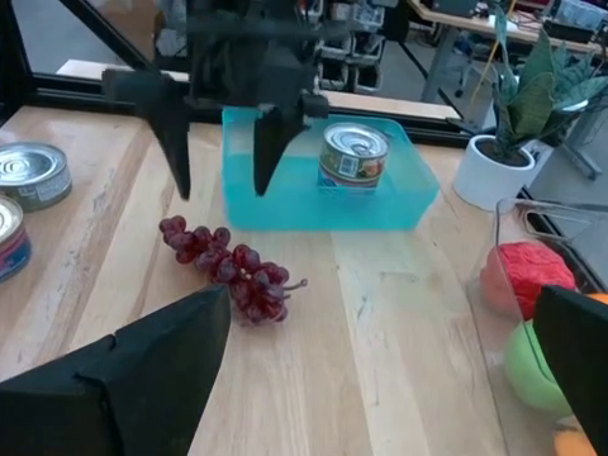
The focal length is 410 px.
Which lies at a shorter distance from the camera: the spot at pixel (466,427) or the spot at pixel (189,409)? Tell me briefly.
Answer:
the spot at pixel (189,409)
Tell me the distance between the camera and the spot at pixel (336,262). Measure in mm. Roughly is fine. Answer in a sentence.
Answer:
Its depth is about 450mm.
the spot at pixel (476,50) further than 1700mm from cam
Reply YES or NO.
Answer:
YES
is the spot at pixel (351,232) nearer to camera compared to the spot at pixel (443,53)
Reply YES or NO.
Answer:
YES
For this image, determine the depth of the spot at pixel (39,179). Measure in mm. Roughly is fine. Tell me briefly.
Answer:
About 445mm.
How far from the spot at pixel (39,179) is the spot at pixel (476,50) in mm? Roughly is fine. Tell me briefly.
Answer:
approx 3803mm
